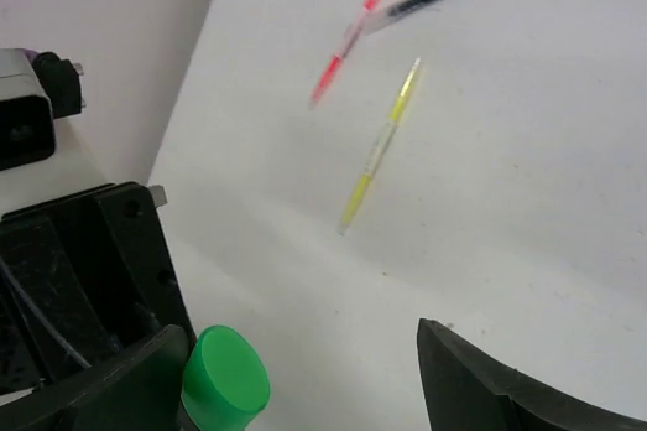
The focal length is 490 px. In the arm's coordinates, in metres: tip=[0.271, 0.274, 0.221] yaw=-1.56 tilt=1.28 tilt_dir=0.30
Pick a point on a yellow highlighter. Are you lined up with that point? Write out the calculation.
Yellow highlighter: pixel (384, 139)
Going straight down, the gripper lands at: (544, 370)
Error right in the image ≈ -0.100 m
Error up in the image ≈ 0.196 m
Image right, in the arm's axes = (cos(yaw), sin(yaw)) = (cos(-1.56), sin(-1.56)) = (0.011, -1.000)
Image up, in the arm's axes = (-sin(yaw), cos(yaw)) = (1.000, 0.011)
Move = error right · image right + error up · image up = -0.100 · (0.011, -1.000) + 0.196 · (1.000, 0.011) = (0.195, 0.102) m
New position = tip + move = (0.271, 0.274) + (0.195, 0.102) = (0.466, 0.376) m
Length of the move = √(0.195² + 0.102²) = 0.220 m
Lined up (within 0.02 m)? 0.220 ≥ 0.02, so no
